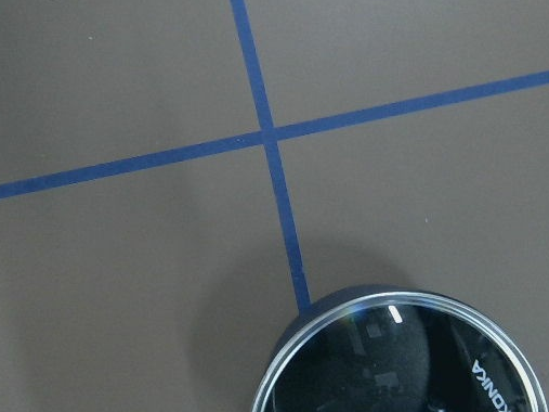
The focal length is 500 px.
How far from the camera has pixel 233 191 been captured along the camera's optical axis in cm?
37.8

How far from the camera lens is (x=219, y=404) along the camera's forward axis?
1.214ft

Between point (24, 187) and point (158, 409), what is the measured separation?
190 mm

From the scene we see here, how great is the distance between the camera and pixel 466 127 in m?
0.38

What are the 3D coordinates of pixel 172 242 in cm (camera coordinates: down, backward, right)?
(2.7, -37.6, -7.5)

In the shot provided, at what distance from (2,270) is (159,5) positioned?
22.6cm

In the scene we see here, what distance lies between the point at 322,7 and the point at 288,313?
0.23 m

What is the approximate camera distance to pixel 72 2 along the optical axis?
1.264ft

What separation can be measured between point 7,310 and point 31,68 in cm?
17.8

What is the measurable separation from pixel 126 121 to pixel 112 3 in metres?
0.09

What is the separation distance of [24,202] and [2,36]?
0.404 ft

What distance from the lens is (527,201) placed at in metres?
0.38

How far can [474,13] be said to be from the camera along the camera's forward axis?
1.253 feet

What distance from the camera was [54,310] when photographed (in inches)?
14.76

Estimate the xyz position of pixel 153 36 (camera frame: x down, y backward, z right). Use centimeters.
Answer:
(-12.6, -38.4, -9.0)

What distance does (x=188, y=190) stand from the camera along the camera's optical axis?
0.38 m

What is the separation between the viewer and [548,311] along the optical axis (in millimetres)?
371

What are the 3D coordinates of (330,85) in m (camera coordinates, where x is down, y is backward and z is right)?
(-0.091, -0.381, 0.043)
